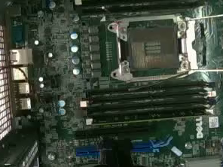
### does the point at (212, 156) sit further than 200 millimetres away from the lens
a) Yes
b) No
a)

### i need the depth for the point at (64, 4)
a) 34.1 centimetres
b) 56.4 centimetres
a)

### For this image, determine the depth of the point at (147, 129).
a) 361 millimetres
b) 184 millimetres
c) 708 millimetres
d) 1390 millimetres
a)

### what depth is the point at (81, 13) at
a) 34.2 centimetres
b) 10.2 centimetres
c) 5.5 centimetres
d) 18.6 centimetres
a)

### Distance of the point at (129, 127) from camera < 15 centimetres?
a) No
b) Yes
a)

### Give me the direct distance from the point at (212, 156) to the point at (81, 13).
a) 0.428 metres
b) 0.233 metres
b)

